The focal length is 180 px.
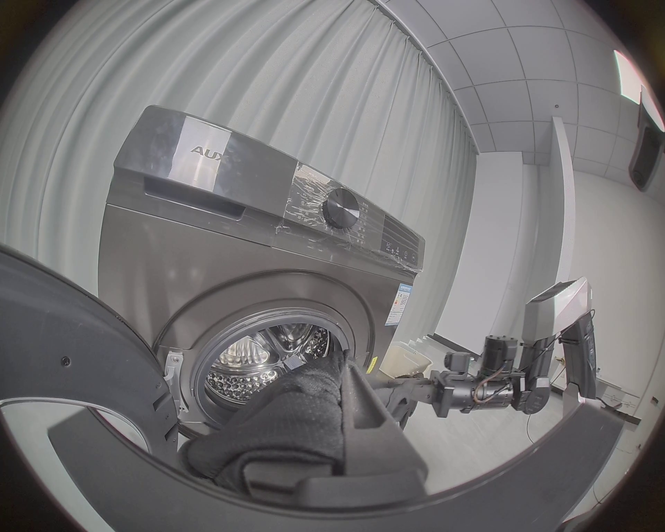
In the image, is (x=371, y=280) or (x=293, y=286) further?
(x=371, y=280)

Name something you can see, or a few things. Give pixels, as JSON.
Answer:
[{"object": "garment", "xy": [291, 423]}]

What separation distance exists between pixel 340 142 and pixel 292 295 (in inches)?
34.64

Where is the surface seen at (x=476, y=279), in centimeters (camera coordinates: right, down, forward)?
(184.2, 17.9, 191.2)

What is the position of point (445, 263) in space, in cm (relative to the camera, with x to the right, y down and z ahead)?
(128.3, -2.6, 183.8)

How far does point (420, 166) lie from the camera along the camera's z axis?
1.214m

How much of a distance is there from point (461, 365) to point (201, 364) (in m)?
0.402

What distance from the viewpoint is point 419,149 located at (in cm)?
116.5

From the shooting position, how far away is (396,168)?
1068mm

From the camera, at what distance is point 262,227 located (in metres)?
0.211

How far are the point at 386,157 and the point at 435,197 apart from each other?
735 millimetres

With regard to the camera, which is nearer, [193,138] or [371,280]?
[193,138]

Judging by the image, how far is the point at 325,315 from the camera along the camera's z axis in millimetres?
312

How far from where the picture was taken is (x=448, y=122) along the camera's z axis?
1396 millimetres

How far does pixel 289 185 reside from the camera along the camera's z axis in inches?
8.54

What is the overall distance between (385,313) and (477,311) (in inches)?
89.18

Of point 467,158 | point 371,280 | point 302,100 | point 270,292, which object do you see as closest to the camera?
point 270,292

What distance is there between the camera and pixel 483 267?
73.62 inches
